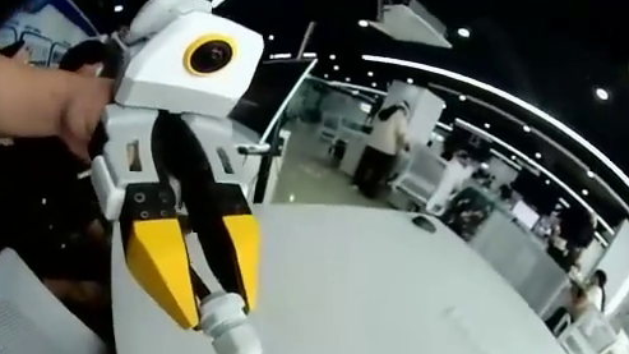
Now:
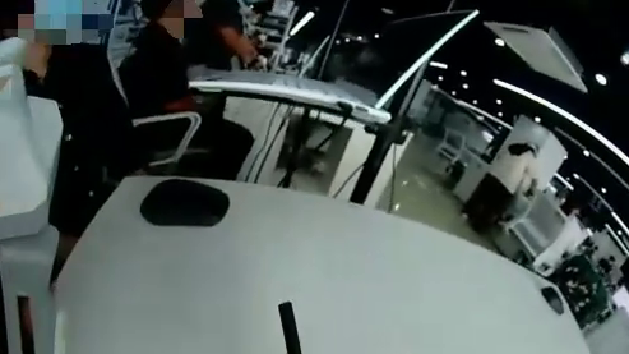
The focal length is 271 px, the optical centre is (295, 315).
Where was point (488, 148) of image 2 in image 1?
[367, 119]
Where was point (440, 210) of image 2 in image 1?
[331, 188]
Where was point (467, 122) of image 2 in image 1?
[343, 99]
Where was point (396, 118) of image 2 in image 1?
[272, 141]
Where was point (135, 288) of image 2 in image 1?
hidden
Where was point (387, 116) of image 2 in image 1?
[267, 147]
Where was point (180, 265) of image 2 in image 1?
hidden
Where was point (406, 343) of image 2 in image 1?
[306, 260]
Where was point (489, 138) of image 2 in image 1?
[367, 109]
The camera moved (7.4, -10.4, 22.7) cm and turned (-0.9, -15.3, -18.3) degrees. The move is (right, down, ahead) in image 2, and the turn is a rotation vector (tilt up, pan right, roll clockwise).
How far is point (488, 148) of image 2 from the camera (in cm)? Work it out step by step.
Same point in image 1: (367, 119)
Lens distortion: too large to triangulate
Depth ≈ 305.2 cm
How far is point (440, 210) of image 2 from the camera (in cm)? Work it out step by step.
Same point in image 1: (331, 188)
Lens distortion: too large to triangulate
Depth ≈ 262.2 cm
